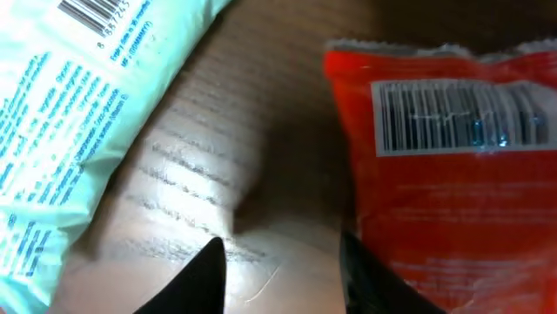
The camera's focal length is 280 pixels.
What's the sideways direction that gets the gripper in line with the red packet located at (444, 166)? right
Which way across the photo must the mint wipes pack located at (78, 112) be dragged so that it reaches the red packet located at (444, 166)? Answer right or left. right
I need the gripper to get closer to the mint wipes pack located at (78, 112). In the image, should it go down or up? up
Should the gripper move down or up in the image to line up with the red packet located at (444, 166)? up
